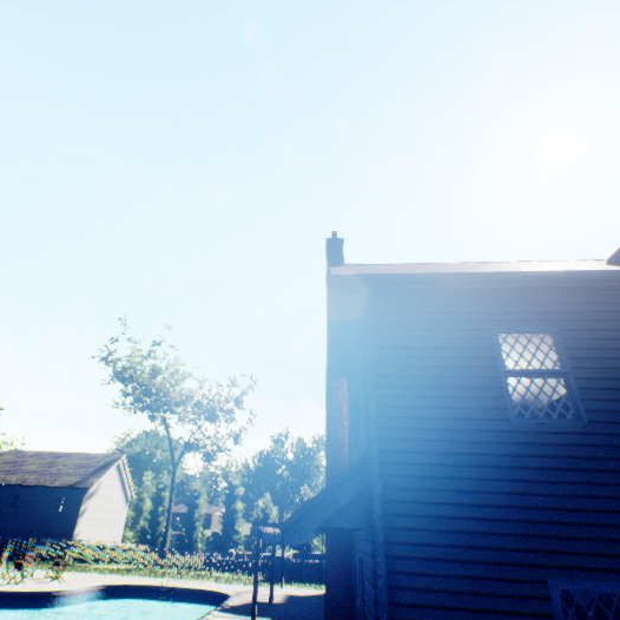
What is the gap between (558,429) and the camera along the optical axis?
5557 mm

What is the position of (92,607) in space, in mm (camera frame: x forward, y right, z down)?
(17001, -10785, 14791)

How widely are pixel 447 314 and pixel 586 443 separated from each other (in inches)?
104

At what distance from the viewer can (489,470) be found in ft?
17.3

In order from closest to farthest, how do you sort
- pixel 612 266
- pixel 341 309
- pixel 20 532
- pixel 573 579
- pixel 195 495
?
pixel 573 579, pixel 612 266, pixel 341 309, pixel 20 532, pixel 195 495

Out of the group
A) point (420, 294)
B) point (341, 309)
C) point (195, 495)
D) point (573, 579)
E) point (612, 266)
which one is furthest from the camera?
point (195, 495)

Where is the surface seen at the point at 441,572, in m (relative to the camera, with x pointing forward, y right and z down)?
(4.66, 1.65, 3.32)

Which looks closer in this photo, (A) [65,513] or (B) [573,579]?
(B) [573,579]

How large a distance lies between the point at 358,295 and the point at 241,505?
182ft

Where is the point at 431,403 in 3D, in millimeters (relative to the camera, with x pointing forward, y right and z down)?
(5805, 1840, 1454)

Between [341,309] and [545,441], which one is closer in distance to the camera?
[545,441]

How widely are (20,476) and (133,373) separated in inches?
665

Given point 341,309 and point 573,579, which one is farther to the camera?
point 341,309

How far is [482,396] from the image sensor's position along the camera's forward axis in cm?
584

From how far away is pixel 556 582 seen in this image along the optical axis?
4.58 m

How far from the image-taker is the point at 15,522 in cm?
3558

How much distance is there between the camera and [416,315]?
21.7 feet

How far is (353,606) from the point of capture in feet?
25.2

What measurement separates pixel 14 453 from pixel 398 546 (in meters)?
56.4

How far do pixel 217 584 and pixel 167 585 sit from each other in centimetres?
311

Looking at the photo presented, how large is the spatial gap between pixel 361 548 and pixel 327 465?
11.5 feet

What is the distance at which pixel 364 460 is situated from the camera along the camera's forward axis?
5402mm

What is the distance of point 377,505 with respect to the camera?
4.96m
